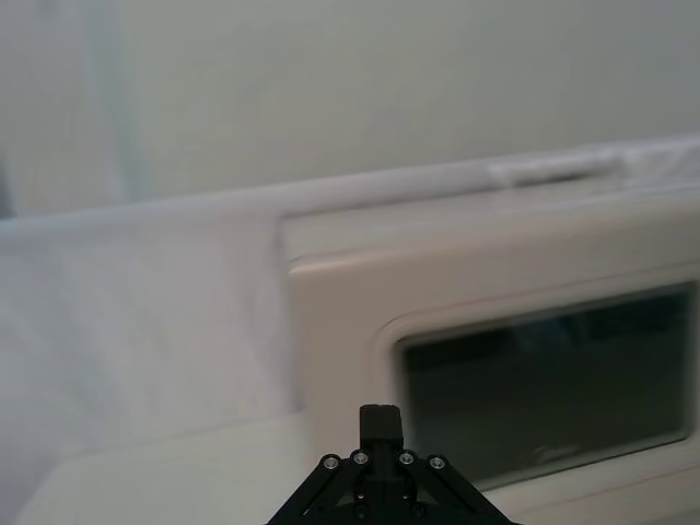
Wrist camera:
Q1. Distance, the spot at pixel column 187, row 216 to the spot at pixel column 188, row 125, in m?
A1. approx 0.167m

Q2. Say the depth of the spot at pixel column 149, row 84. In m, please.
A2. About 0.568m from the camera.

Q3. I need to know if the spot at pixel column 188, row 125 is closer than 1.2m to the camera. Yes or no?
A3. yes

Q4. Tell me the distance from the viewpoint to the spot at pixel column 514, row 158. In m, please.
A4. The depth is 0.578m.

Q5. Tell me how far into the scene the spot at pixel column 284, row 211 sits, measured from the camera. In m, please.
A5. The camera is 0.513m from the spot at pixel column 284, row 211.

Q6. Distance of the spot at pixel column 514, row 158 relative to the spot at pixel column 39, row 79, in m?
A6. 0.622m

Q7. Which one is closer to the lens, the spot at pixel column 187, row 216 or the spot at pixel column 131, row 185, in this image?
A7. The spot at pixel column 187, row 216 is the nearer one.

